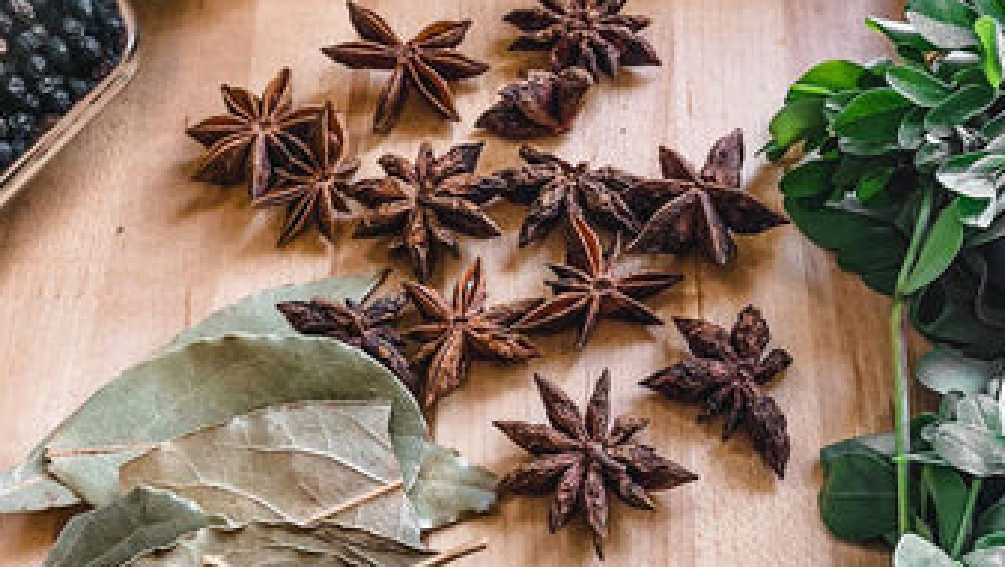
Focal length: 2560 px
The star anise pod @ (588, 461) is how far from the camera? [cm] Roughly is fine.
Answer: 46 cm
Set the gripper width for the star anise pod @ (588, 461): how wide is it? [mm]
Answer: 30 mm
